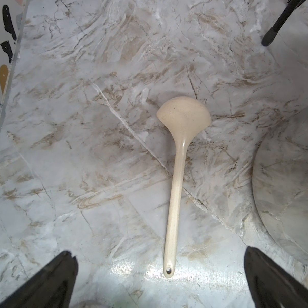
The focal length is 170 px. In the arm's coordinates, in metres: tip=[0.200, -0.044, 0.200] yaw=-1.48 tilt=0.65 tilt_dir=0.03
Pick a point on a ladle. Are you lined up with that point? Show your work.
Ladle: at (177, 186)
Going straight down, the gripper lands at: (156, 215)
Error right in the image ≈ 0.032 m
Error up in the image ≈ 0.042 m
Image right, in the arm's axes = (cos(yaw), sin(yaw)) = (cos(-1.48), sin(-1.48)) = (0.091, -0.996)
Image up, in the arm's axes = (-sin(yaw), cos(yaw)) = (0.996, 0.091)
Move = error right × image right + error up × image up = 0.032 × (0.091, -0.996) + 0.042 × (0.996, 0.091) = (0.045, -0.028) m
Goal = tip + move = (0.200, -0.044) + (0.045, -0.028) = (0.245, -0.072) m
Distance to move = √(0.045² + (-0.028)²) = 0.053 m
Lined up (within 0.02 m)? 0.053 ≥ 0.02, so no
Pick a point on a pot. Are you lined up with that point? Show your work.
Pot: at (303, 172)
Going straight down, the gripper lands at: (156, 215)
Error right in the image ≈ 0.161 m
Error up in the image ≈ 0.053 m
Image right, in the arm's axes = (cos(yaw), sin(yaw)) = (cos(-1.48), sin(-1.48)) = (0.091, -0.996)
Image up, in the arm's axes = (-sin(yaw), cos(yaw)) = (0.996, 0.091)
Move = error right × image right + error up × image up = 0.161 × (0.091, -0.996) + 0.053 × (0.996, 0.091) = (0.067, -0.156) m
Goal = tip + move = (0.200, -0.044) + (0.067, -0.156) = (0.267, -0.200) m
Distance to move = √(0.067² + (-0.156)²) = 0.170 m
Lined up (within 0.02 m)? 0.170 ≥ 0.02, so no
